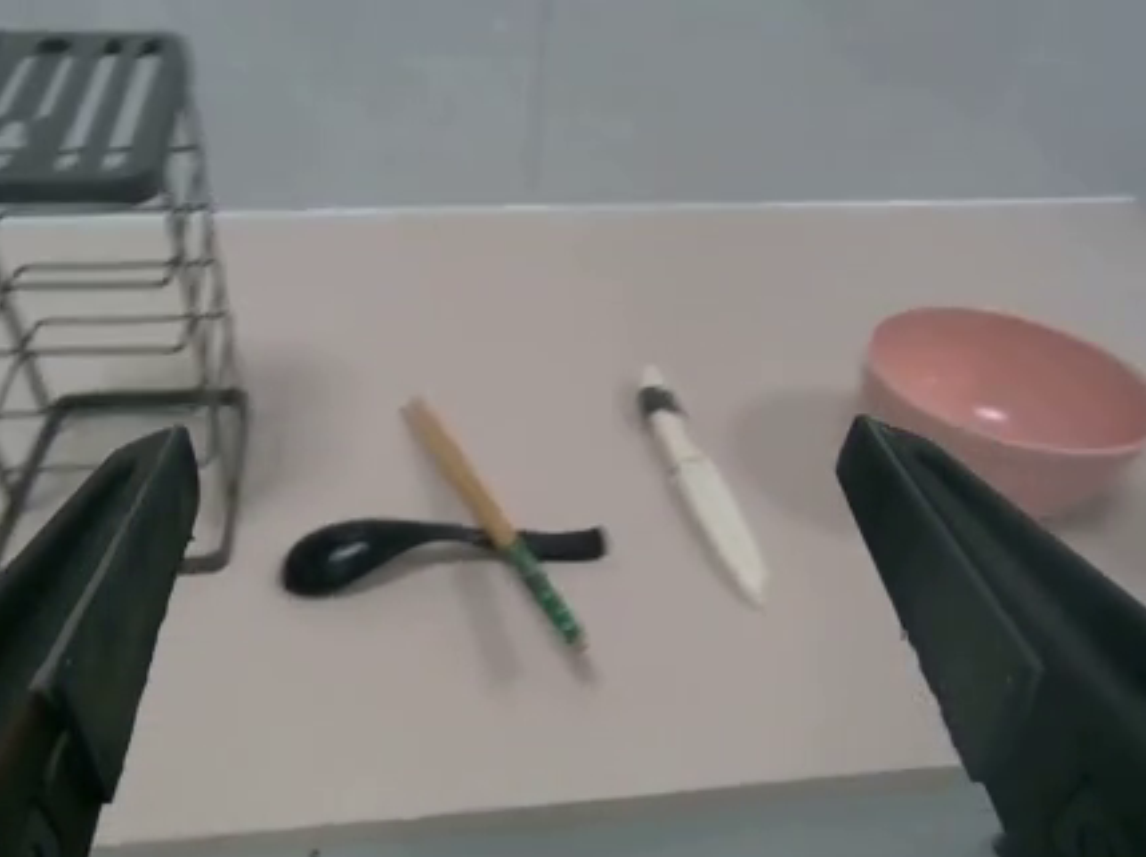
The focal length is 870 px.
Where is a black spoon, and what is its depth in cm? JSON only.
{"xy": [337, 556], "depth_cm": 40.6}
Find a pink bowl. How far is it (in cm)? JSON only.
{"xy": [1013, 401], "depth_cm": 52.5}
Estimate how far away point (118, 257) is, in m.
0.70
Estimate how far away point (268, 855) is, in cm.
32.5
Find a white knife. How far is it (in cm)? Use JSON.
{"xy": [703, 481], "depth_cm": 48.6}
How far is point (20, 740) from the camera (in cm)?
7.6
